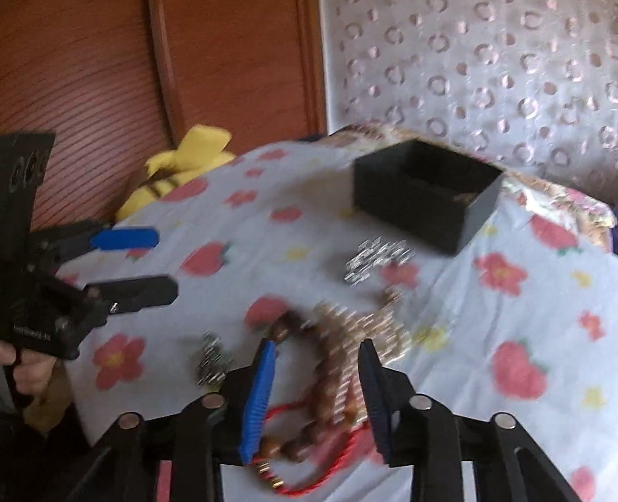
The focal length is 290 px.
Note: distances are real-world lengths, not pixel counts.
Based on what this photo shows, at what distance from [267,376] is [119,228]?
0.599ft

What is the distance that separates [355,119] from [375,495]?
7.812 ft

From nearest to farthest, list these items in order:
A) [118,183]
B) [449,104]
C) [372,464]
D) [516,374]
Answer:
1. [372,464]
2. [516,374]
3. [118,183]
4. [449,104]

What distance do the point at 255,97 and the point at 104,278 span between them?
37.97 inches

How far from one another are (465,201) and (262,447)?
0.712 feet

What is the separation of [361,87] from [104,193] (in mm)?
1936

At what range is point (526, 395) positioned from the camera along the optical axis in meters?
0.127

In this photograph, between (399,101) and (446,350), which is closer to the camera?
(446,350)

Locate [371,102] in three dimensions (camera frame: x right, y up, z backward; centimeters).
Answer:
(46.7, 115.2, -196.6)

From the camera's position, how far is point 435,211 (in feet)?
0.740

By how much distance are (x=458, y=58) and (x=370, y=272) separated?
1.966 m

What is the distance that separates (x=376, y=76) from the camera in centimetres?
180.9

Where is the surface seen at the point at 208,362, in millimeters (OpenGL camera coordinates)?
(-66, -71, -169)

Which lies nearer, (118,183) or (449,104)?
(118,183)

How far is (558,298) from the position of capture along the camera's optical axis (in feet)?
0.596

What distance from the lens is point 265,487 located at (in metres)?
0.109

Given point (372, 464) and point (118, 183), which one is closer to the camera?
point (372, 464)

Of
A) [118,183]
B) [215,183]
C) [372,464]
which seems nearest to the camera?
[372,464]

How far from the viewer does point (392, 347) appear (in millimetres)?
168

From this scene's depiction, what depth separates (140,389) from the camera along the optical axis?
0.157m

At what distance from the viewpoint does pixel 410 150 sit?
33.1cm

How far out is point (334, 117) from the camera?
7.332 ft

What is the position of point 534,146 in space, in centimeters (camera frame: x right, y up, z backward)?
(148.3, 74.0, -138.0)
